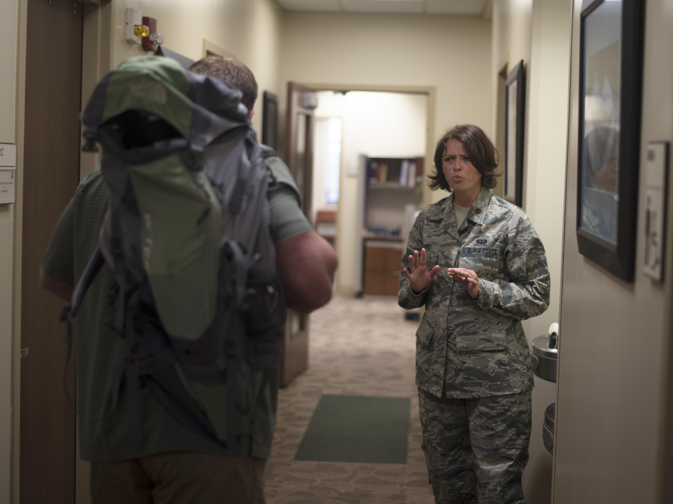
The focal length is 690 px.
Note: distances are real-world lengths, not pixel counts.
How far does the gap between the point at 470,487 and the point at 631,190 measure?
1578 millimetres

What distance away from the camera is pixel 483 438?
227 centimetres

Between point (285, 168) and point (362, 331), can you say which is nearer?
point (285, 168)

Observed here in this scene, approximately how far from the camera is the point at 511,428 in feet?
7.50

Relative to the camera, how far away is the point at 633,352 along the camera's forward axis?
1138 mm

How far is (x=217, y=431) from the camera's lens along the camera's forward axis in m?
1.20

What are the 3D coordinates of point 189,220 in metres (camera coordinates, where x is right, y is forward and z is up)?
(-0.24, 1.14, 0.05)

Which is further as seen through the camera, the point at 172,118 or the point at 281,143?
the point at 281,143

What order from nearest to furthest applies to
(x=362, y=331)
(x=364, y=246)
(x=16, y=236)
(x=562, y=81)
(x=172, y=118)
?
(x=172, y=118)
(x=16, y=236)
(x=562, y=81)
(x=362, y=331)
(x=364, y=246)

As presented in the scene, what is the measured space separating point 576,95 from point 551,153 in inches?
49.1

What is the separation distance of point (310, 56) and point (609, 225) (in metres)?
4.75

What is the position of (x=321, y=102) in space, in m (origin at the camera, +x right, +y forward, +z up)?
(-0.20, 9.13, 1.99)

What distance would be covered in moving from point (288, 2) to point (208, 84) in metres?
4.62

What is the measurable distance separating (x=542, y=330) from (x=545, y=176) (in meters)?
0.66

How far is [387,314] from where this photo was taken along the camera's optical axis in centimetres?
788

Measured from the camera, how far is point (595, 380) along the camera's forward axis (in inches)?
56.6

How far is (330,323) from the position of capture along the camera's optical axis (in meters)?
7.35

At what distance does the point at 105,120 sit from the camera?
3.77 ft

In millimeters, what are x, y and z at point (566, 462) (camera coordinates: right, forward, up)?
(585, 1742, -535)

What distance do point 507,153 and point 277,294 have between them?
2515 millimetres

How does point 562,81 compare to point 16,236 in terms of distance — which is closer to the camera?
point 16,236

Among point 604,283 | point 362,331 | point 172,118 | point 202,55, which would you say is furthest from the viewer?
point 362,331

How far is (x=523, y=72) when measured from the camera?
120 inches
